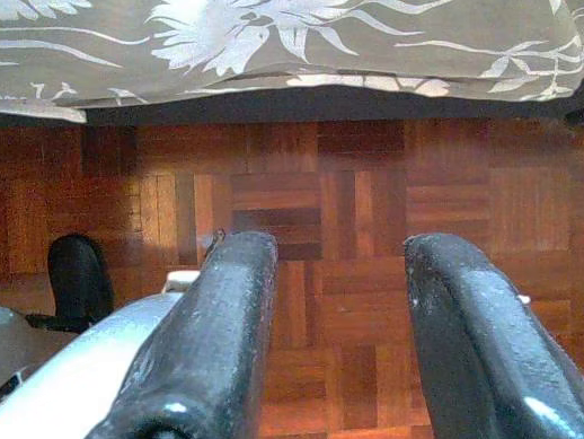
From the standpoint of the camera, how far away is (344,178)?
73.1 cm

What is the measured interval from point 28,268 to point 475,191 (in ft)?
2.349

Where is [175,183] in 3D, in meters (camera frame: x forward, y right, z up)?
(0.709, -0.181, 0.056)

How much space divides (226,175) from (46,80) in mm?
357

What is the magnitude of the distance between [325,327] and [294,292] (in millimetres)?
78

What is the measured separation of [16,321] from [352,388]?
499mm

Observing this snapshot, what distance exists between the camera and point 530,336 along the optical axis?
60 millimetres

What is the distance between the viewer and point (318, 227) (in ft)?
2.401

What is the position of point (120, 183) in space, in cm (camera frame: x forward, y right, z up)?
(70.2, -26.3, 5.5)

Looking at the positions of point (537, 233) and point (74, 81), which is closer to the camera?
point (74, 81)

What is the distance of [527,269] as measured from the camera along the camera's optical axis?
29.41 inches

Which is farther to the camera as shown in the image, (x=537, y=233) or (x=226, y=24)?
(x=537, y=233)

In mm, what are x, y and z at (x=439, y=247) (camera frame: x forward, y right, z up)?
(84, 28, -5)

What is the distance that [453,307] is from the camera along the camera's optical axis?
6.9cm

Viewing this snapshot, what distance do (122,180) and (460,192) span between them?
0.543m

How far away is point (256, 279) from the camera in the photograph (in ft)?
0.243

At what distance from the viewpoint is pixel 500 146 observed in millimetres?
737

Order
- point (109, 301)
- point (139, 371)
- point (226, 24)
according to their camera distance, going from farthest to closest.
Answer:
point (109, 301)
point (226, 24)
point (139, 371)

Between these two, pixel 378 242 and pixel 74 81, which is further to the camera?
pixel 378 242

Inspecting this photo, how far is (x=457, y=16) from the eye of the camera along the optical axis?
32.5cm

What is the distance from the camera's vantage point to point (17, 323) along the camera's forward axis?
0.525 m

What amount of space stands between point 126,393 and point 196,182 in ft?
2.196

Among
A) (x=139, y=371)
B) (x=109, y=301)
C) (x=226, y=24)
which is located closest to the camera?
(x=139, y=371)
